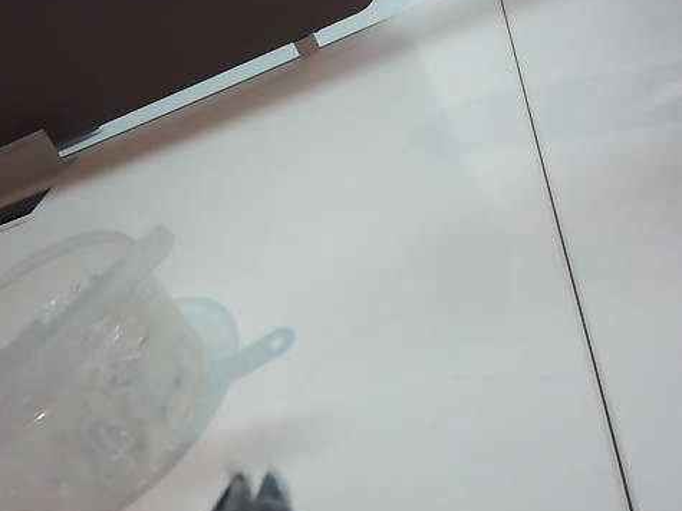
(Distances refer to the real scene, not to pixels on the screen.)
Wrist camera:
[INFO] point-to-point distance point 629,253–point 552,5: 303 millimetres
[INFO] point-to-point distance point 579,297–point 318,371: 123 millimetres
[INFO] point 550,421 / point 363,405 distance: 79 millimetres
